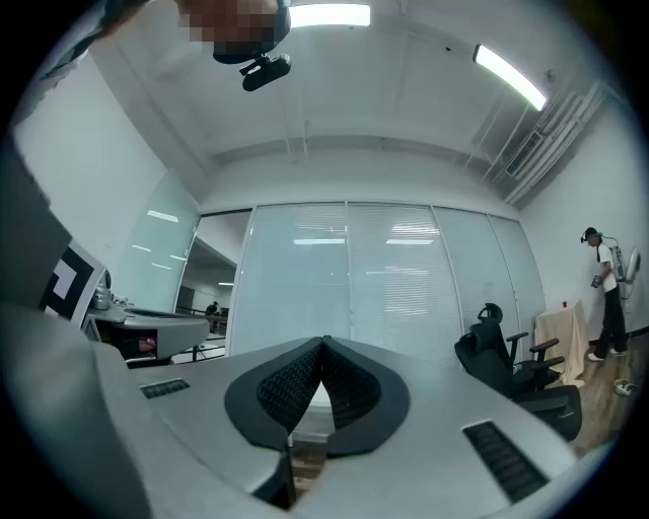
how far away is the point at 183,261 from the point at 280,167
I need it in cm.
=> About 182.6 cm.
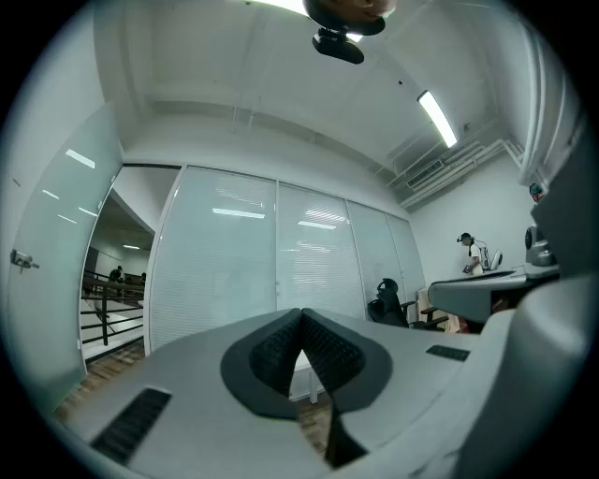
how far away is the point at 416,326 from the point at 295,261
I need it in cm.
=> About 151.8 cm.
